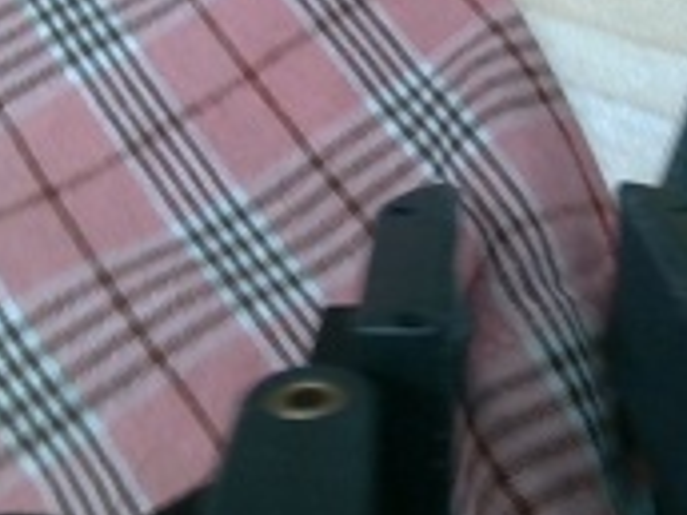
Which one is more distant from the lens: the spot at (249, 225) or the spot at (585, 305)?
The more distant is the spot at (249, 225).

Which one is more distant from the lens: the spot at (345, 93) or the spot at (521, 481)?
The more distant is the spot at (345, 93).

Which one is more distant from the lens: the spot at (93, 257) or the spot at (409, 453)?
The more distant is the spot at (93, 257).

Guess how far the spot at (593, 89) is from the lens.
Maybe 11.9 cm.

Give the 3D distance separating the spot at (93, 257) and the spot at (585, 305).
They're about 6.8 cm apart.

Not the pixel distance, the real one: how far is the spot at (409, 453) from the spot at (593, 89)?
About 6.8 cm apart.

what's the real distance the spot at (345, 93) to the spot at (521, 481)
Close to 6.2 cm.

